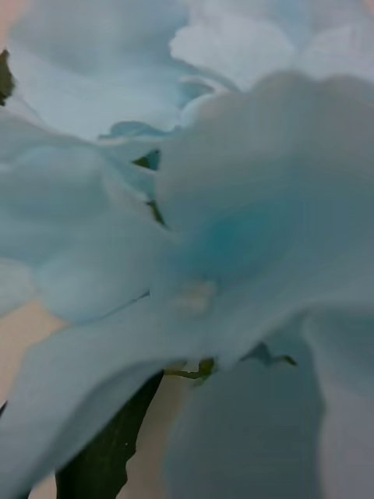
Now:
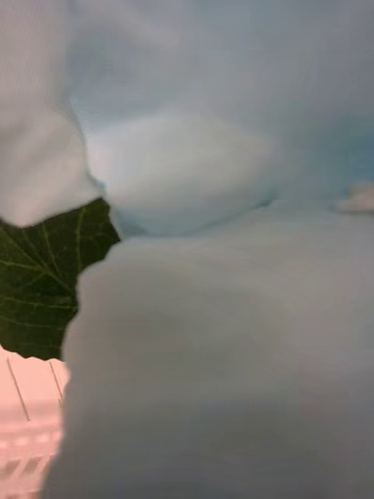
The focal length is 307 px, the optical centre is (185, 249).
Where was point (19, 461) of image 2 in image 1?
out of view
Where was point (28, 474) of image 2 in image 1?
out of view
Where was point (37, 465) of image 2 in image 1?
out of view
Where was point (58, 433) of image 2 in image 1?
out of view
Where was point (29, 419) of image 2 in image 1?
out of view
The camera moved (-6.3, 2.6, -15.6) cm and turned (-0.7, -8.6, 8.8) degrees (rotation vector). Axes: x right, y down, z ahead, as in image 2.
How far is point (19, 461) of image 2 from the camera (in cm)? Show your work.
Same point in image 1: out of view, so can't triangulate
Depth by eye ≈ 32.0 cm
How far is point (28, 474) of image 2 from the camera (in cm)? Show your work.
Same point in image 1: out of view, so can't triangulate
Depth by eye ≈ 30.2 cm
